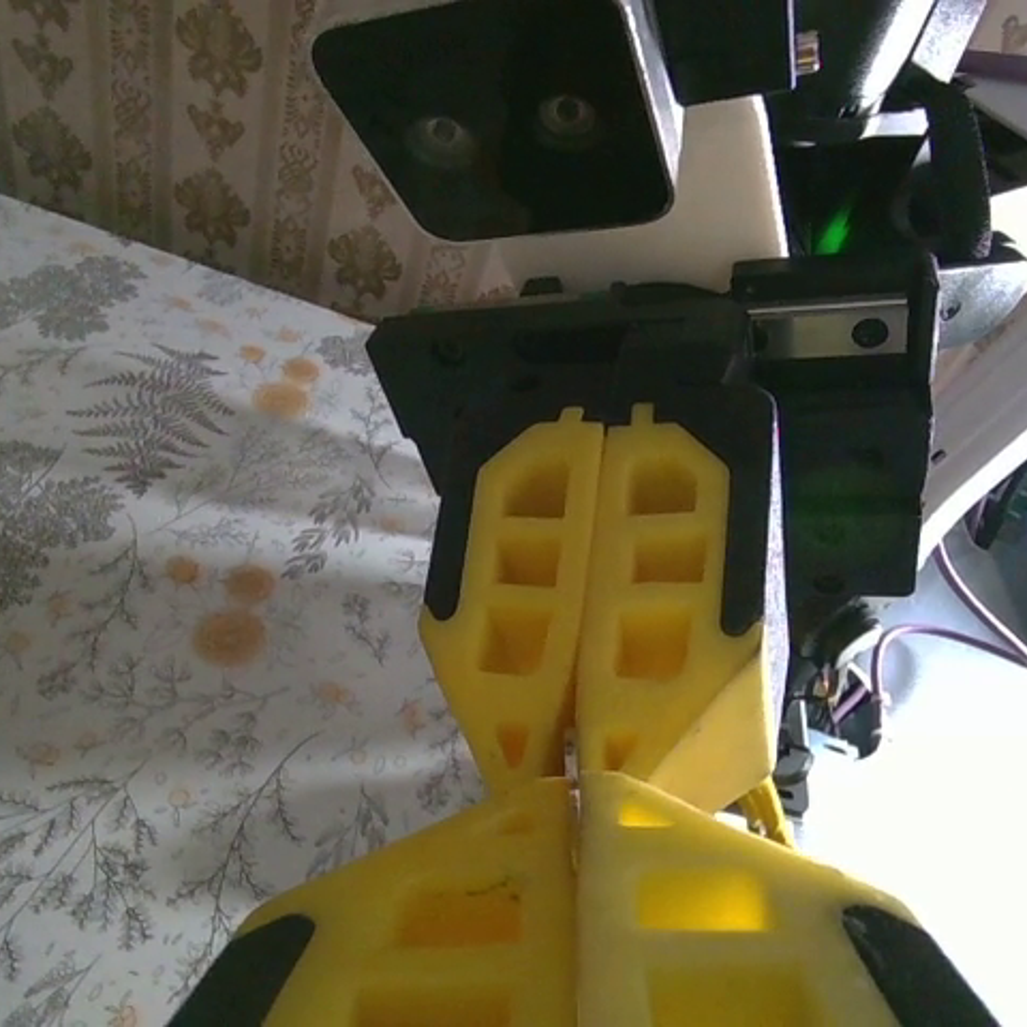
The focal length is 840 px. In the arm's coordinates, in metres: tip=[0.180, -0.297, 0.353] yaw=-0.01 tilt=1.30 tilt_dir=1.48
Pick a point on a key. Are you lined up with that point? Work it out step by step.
Key: pixel (574, 754)
Going straight down, the gripper lands: below the picture
Offset right in the picture ≈ 0.003 m
Offset up in the picture ≈ 0.015 m
Picture right, in the arm's axes = (cos(yaw), sin(yaw)) = (cos(-0.01), sin(-0.01)) = (1.000, -0.010)
Picture up, in the arm's axes = (-sin(yaw), cos(yaw)) = (0.010, 1.000)
Move = offset right · picture right + offset up · picture up = 0.003 · (1.000, -0.010) + 0.015 · (0.010, 1.000) = (0.003, 0.015) m
New position = tip + move = (0.180, -0.297) + (0.003, 0.015) = (0.183, -0.282) m
Distance to move = √(0.003² + 0.015²) = 0.015 m
Lined up (within 0.02 m)? 0.015 < 0.02, so yes
